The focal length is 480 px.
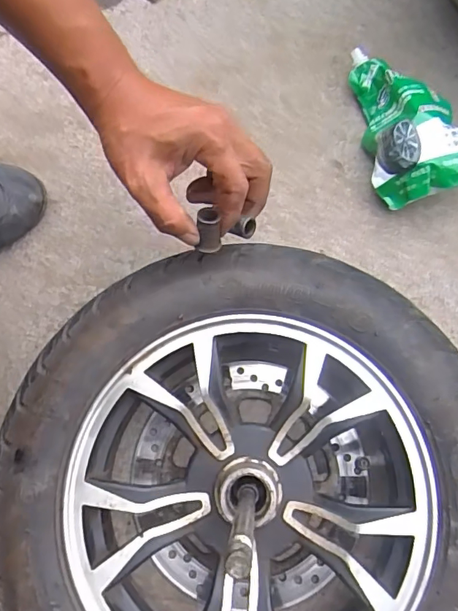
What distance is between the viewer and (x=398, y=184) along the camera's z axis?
46.8 cm

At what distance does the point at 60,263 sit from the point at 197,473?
263 millimetres

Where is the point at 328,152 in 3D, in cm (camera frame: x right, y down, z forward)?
(11.0, -16.9, 52.0)

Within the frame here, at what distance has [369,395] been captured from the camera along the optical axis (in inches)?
14.30

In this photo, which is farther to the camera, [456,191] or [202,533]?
[456,191]

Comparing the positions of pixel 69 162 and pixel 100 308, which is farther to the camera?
pixel 69 162

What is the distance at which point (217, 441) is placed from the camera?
1.268ft

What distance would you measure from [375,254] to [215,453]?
0.259 meters

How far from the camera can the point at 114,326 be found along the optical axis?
1.240 ft

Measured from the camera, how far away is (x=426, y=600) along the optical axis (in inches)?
12.83

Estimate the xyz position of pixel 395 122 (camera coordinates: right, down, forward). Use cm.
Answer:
(16.9, -18.6, 47.8)

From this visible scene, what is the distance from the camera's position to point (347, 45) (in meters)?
0.557

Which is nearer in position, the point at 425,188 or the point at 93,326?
the point at 93,326

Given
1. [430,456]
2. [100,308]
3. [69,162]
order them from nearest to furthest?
[430,456]
[100,308]
[69,162]

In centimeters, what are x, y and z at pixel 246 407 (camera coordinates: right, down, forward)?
(1.7, 9.7, 45.8)

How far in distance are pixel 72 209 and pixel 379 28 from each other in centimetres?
40.0

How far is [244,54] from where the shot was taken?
0.550 meters

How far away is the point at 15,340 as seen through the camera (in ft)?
1.587

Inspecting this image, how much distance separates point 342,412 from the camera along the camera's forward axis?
0.362 m

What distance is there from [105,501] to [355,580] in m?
0.189

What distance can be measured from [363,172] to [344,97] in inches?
3.85

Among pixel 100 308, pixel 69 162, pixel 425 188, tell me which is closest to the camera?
pixel 100 308

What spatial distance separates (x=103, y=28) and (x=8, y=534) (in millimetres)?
355
